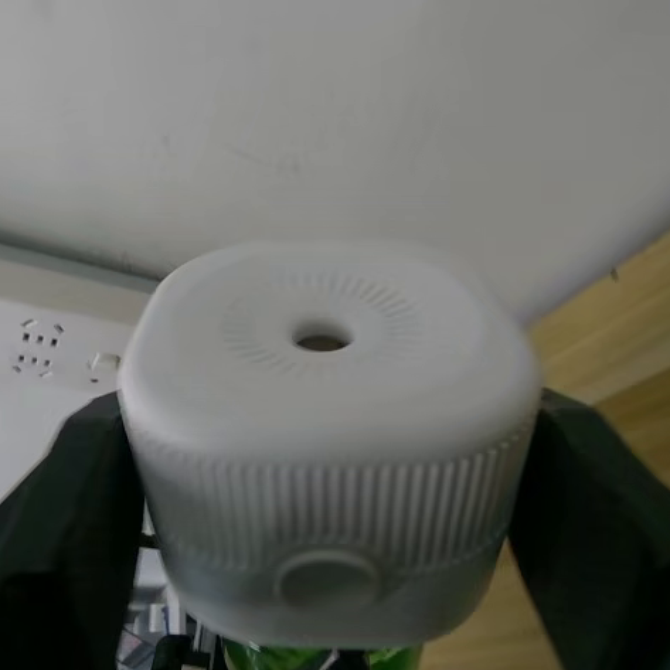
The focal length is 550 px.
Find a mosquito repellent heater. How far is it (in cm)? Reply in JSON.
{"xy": [330, 400], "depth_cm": 6.5}
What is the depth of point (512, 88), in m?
0.21
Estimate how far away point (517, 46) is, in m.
0.19
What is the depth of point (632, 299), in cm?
24.1
